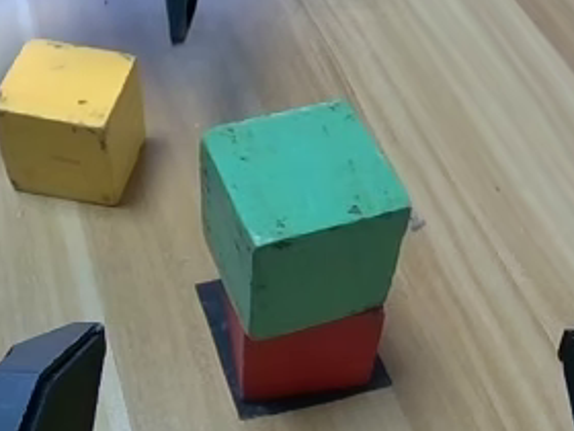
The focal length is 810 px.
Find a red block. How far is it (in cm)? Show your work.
Location: (308, 358)
Endpoints: (233, 349), (376, 359)
Apparent span = sqrt((376 - 233)^2 + (359 - 349)^2) = 143 px
True span: about 4.2 cm
Depth = focal length * true span / apparent span = 810 * 4.2 / 143 = 23.8 cm
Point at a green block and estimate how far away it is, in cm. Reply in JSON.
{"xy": [308, 216], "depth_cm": 18.8}
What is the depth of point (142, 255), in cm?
27.1
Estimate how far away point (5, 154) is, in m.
0.269
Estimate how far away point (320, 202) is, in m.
0.190
